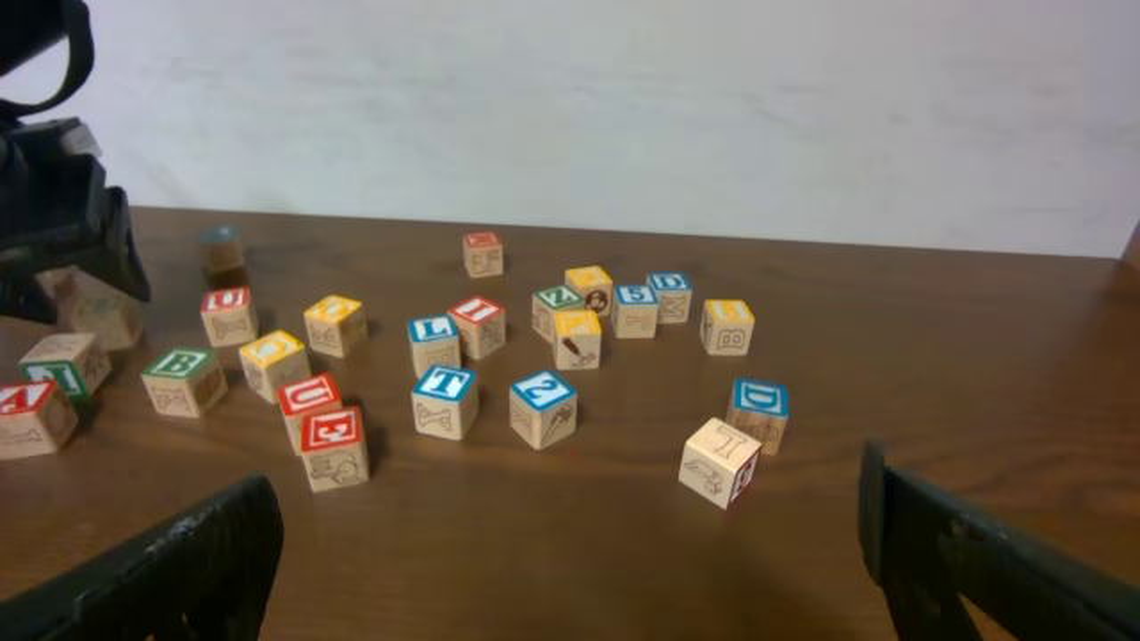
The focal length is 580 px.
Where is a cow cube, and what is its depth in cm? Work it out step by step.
Location: (38, 412)
Endpoints: (31, 383), (41, 452)
Span in the image = √((41 - 31)² + (452 - 383)²) = 70 px
Actual span ≈ 3.9 cm
Distance = focal length × actual span / span in the image = 580 × 3.9 / 70 = 32.3 cm
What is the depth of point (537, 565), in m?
0.274
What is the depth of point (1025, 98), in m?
0.530
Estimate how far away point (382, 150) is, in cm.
58.7
